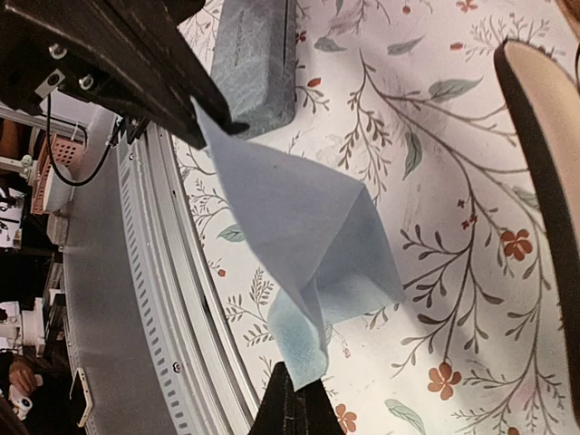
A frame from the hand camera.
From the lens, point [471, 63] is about 5.4 inches away.
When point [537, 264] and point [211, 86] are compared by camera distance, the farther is point [537, 264].
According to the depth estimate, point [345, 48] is 7.6 inches from the camera.
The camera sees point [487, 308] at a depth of 4.7 inches.
